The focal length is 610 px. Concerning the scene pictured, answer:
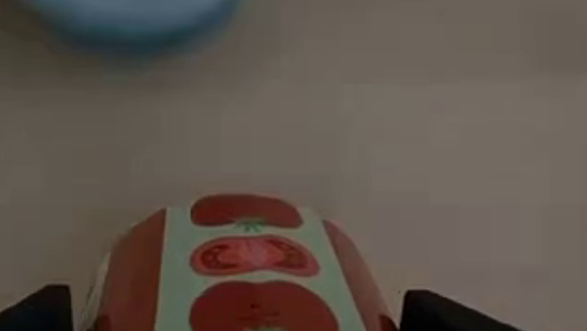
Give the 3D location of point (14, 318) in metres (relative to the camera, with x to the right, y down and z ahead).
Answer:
(-0.041, 0.022, 0.082)

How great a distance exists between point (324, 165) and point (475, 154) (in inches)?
1.58

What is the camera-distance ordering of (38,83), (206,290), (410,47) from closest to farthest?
(206,290) < (38,83) < (410,47)

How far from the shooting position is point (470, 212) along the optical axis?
16.6cm

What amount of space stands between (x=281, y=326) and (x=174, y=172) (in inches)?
3.06

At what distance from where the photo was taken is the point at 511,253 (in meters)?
0.169

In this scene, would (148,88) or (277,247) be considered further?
(148,88)

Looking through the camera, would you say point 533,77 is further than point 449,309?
Yes

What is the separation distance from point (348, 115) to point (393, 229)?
1.24 inches

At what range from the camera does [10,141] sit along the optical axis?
0.459 feet

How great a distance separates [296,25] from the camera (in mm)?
156

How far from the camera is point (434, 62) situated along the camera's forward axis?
0.540 ft

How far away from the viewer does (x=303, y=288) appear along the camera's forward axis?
90 mm

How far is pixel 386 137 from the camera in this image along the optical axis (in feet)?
0.529

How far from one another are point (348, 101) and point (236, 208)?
0.057 m

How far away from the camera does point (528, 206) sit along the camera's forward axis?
6.68 inches

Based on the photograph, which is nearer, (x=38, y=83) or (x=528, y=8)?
(x=38, y=83)

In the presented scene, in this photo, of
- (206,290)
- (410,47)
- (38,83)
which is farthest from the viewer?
(410,47)

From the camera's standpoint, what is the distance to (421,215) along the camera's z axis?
163 millimetres

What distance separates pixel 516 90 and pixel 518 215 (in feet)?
0.107

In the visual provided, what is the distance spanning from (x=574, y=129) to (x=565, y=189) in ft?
0.052

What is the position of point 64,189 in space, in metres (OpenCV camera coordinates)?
(-0.056, 0.006, 0.143)

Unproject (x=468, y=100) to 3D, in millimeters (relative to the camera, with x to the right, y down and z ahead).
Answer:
(44, -16, 166)
